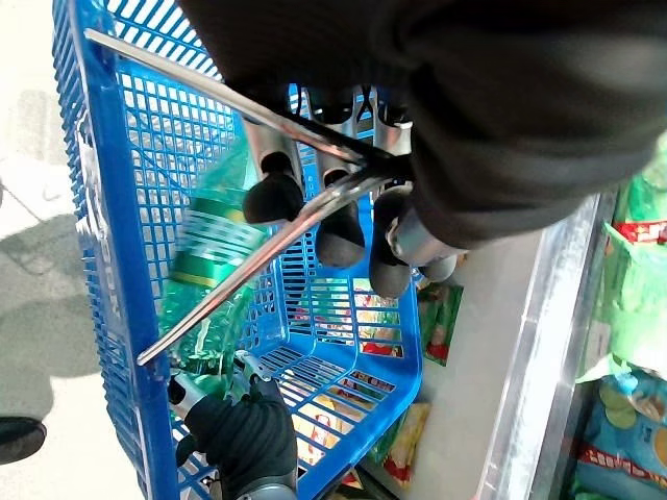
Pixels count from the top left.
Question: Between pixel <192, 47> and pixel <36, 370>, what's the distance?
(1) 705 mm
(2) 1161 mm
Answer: 1

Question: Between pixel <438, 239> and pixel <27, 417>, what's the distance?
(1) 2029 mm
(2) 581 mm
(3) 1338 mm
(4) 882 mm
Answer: 4

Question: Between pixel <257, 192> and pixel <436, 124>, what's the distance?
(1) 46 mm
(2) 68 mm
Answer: 2

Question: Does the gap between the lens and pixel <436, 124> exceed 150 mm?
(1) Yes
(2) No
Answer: 2

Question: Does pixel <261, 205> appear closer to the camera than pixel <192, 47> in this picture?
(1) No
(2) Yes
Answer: 2

